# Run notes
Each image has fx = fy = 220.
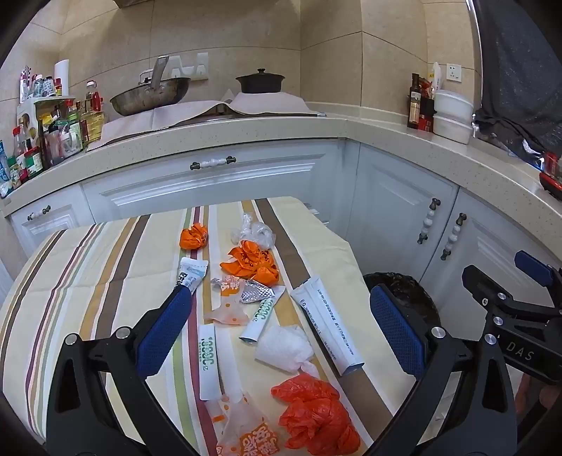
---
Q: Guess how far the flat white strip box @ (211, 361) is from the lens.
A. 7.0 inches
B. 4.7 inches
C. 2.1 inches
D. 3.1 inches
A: A.
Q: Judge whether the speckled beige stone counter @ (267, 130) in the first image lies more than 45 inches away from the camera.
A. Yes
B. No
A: B.
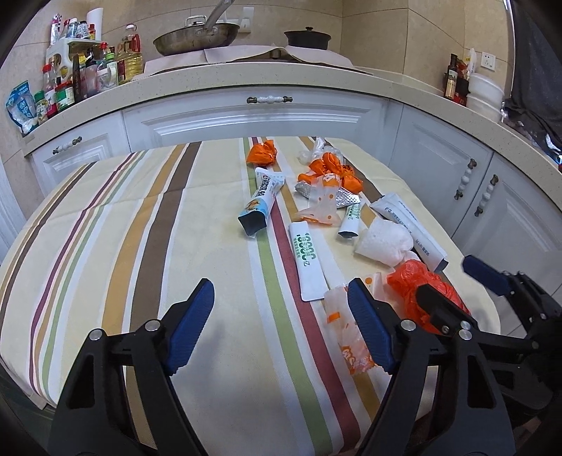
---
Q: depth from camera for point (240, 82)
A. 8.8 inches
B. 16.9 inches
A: B.
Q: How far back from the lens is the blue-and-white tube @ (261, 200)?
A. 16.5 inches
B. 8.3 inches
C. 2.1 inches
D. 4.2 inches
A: B.
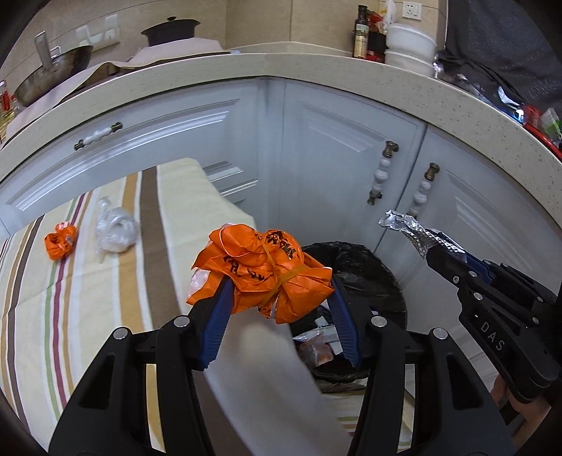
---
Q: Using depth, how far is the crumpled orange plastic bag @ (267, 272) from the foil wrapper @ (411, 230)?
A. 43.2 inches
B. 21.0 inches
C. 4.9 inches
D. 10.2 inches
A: C.
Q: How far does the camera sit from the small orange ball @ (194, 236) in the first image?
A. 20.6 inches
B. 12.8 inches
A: B.
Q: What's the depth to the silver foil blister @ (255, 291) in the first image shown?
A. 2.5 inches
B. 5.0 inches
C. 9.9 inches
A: C.
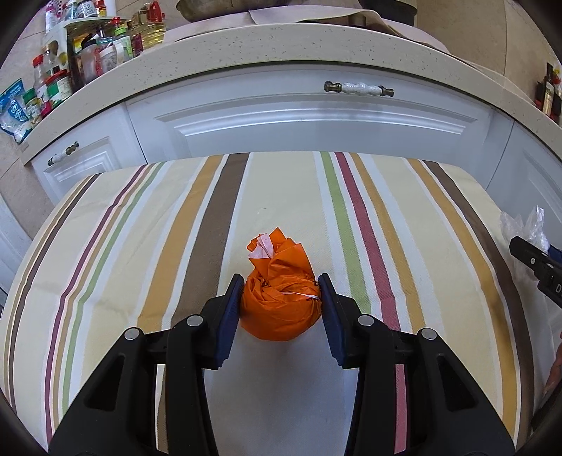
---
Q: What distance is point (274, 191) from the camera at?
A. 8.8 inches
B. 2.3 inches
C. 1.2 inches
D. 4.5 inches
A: A.
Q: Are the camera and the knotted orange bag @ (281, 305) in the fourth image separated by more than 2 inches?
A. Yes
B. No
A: A.
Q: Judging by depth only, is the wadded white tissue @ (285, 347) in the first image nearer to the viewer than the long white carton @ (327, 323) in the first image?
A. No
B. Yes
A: B.
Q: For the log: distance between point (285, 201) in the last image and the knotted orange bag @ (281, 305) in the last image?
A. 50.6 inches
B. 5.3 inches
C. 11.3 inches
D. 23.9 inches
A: B.
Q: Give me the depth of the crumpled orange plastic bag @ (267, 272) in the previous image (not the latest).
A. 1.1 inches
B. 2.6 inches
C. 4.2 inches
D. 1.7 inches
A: C.
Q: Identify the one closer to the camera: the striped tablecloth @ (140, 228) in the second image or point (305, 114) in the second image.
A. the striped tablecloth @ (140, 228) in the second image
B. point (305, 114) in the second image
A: A.
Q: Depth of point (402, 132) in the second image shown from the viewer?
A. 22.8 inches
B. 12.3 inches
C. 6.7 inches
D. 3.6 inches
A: A.
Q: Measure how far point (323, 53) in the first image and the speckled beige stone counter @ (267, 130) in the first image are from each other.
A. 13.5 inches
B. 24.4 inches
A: B.
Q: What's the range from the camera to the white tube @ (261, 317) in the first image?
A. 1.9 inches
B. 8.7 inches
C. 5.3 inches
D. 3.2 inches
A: B.
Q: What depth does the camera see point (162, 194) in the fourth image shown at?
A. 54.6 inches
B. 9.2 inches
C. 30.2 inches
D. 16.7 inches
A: B.
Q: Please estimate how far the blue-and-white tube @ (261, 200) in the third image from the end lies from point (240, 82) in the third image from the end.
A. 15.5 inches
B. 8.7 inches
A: A.
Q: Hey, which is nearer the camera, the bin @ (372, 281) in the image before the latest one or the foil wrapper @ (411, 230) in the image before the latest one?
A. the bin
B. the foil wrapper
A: B.
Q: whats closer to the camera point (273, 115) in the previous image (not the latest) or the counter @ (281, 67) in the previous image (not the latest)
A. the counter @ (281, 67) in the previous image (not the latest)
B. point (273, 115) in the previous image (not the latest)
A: A.
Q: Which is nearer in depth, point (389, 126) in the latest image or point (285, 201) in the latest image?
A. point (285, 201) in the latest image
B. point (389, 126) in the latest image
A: A.
